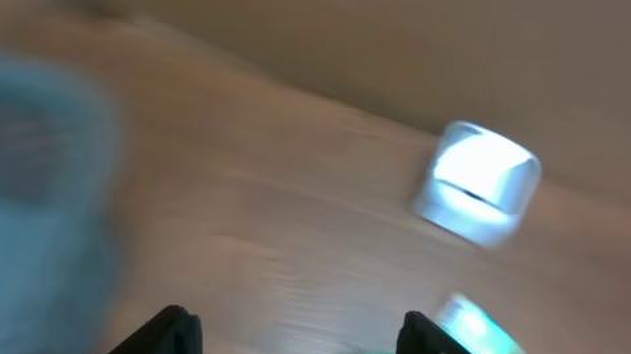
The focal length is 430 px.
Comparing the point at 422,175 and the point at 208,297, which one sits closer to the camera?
the point at 208,297

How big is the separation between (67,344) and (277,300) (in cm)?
23.4

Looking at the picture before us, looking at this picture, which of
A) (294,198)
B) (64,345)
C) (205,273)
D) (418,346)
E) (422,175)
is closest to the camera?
(418,346)

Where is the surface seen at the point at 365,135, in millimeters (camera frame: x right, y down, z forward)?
(74, -63, 651)

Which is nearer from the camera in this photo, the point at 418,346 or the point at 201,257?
the point at 418,346

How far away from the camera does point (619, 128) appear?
22.25 inches

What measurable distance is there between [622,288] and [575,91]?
0.946 ft

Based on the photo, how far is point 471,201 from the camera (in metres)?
0.557

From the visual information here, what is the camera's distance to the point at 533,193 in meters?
0.655

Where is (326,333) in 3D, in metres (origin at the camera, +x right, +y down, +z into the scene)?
(0.013, 0.187, 0.516)

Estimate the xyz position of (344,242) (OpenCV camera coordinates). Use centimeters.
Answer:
(3.7, 8.6, 57.1)

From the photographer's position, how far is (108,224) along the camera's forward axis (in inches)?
20.78

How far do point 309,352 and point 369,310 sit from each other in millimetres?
90

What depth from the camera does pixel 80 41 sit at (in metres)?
0.643

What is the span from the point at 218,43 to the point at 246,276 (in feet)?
1.220

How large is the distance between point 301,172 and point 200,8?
0.936ft

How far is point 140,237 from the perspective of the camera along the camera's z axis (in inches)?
20.77

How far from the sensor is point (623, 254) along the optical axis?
0.633 meters

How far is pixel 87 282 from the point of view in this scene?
48.7 cm

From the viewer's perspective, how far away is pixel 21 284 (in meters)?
0.462

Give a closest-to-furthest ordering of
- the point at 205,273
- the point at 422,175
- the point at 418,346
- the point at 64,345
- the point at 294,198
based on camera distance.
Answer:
the point at 418,346, the point at 64,345, the point at 205,273, the point at 294,198, the point at 422,175

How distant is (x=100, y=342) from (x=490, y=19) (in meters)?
0.567

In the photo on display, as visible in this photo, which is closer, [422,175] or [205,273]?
[205,273]
